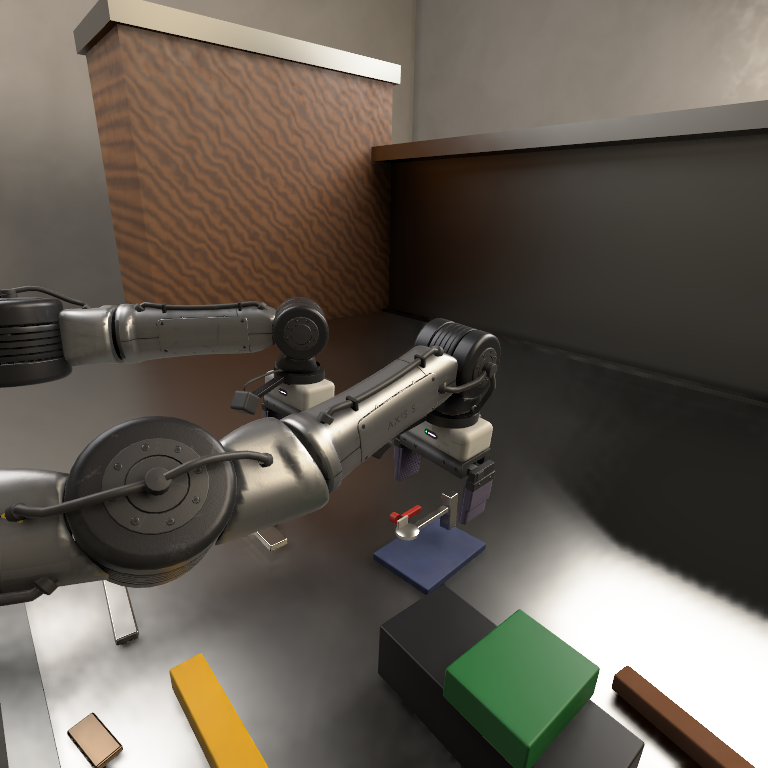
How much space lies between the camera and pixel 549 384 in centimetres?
126.6

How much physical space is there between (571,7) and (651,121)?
1878 millimetres

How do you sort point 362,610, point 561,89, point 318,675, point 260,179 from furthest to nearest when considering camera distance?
point 561,89
point 260,179
point 362,610
point 318,675

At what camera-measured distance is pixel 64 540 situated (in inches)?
11.44

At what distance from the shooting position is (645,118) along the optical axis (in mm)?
1145

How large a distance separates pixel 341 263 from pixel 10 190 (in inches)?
59.59

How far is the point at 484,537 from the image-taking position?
0.674 metres

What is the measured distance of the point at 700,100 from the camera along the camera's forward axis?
2.151 metres

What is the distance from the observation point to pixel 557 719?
1.131ft

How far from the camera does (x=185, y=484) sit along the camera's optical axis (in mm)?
317

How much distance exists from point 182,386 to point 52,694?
2.722ft

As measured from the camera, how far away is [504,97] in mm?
2854

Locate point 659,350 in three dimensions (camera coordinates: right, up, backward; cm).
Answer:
(73.4, 8.9, -132.2)

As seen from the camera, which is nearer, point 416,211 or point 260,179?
point 260,179

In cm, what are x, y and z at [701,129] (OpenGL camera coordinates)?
(68.3, 54.7, -106.7)

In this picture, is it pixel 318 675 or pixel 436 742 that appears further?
pixel 318 675

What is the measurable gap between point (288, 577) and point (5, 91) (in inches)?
98.71

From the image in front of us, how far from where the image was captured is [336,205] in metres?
1.831

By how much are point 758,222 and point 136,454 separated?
1.331 meters

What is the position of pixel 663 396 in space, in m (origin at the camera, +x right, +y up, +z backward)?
(0.674, -0.030, -1.197)

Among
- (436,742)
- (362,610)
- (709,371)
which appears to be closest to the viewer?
(436,742)

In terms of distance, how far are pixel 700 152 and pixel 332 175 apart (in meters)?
1.137

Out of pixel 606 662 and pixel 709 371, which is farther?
pixel 709 371
